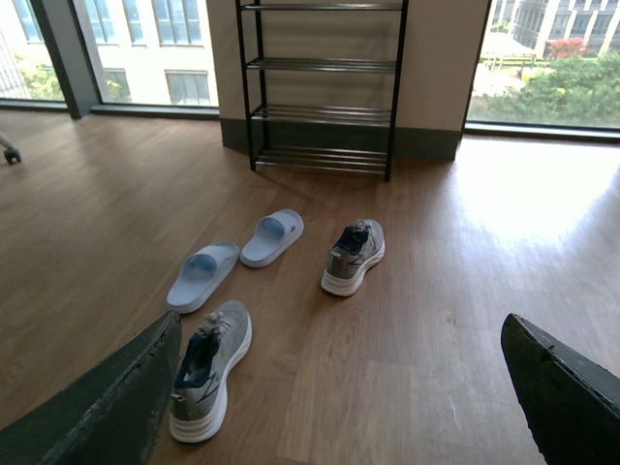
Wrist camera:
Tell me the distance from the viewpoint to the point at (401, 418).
approximately 61.4 centimeters
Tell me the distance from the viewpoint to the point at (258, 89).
approximately 145.6 centimeters
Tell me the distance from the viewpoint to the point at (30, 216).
approximately 117.0 centimeters
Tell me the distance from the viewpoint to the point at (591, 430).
approximately 7.2 centimeters
